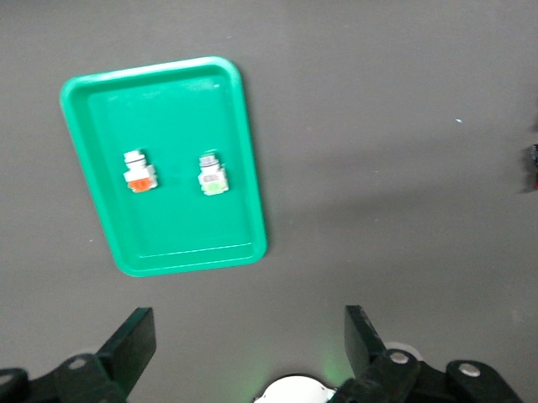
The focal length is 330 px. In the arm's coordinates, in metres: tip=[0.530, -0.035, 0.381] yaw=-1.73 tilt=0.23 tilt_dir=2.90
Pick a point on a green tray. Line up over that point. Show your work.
Green tray: pixel (176, 111)
Where the gripper would land: (269, 169)
Error right in the picture ≈ -0.140 m
Error up in the picture ≈ 0.096 m
Picture right, in the arm's axes = (cos(yaw), sin(yaw)) = (cos(-1.73), sin(-1.73)) = (-0.159, -0.987)
Picture up, in the arm's axes = (-sin(yaw), cos(yaw)) = (0.987, -0.159)
Move = error right · picture right + error up · picture up = -0.140 · (-0.159, -0.987) + 0.096 · (0.987, -0.159) = (0.117, 0.123) m
New position = tip + move = (0.530, -0.035) + (0.117, 0.123) = (0.647, 0.088) m
Length of the move = √(0.117² + 0.123²) = 0.170 m
Lined up before moving (within 0.02 m)? 0.170 ≥ 0.02, so no
